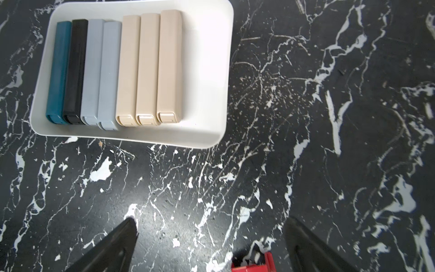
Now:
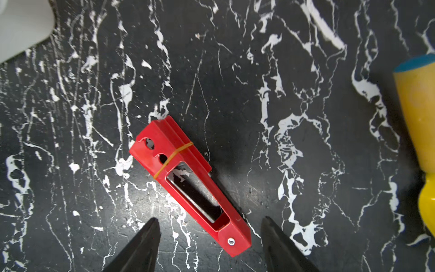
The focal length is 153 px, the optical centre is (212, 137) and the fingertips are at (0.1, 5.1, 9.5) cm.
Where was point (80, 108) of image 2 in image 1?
[204, 204]
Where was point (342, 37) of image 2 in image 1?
out of view
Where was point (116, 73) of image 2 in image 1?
[243, 196]
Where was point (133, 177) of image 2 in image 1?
out of view
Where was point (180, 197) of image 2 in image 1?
out of view
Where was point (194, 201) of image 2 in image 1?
out of view
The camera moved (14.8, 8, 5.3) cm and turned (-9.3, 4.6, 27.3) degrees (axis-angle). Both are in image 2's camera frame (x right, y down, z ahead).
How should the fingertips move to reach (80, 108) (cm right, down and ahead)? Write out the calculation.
Same point in image 1: (204, 204)
Lens distortion: small
Without the rotation = (204, 204) rotated by (9.3, -4.6, -27.3) degrees = (217, 176)
Parallax in x = 217 - 80 = 137 px
Pixels from centre = 217 - 212 = 5 px
Depth = (focal length × move right - pixels from centre × move ahead) / parallax = (153 × 14.8 - 5 × 5.3) / 137 = (2264.4 - 26.5) / 137 = 2237.9 / 137 = 16.3 cm
Right of the camera ≈ -14.1 cm
Down from the camera ≈ -2.8 cm
From the fingertips = (right, down, depth) - fingertips = (-14.1, -2.8, 16.3) - (0.1, 5.1, 9.5) = (-14.2, -7.9, 6.8) cm
Between the fingers? no
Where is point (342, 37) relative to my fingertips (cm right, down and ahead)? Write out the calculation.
Same point in image 1: out of view, so can't triangulate
Depth by eye ≈ 14.7 cm
Right of the camera ≈ 12.6 cm
Down from the camera ≈ -9.0 cm
From the fingertips = (right, down, depth) - fingertips = (12.6, -9.0, 14.7) - (0.1, 5.1, 9.5) = (12.5, -14.1, 5.2) cm
Between the fingers? no
